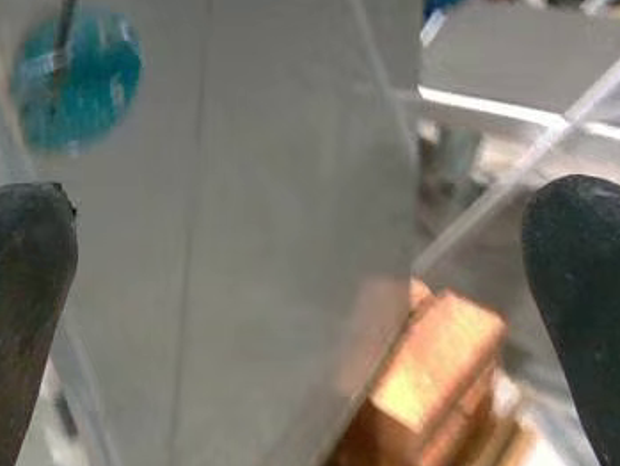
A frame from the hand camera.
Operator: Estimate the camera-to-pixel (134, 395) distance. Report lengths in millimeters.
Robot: 444
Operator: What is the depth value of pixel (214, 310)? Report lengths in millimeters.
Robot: 491
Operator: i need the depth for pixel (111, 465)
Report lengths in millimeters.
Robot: 456
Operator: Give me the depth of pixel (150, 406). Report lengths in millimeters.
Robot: 462
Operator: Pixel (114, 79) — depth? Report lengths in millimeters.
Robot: 347
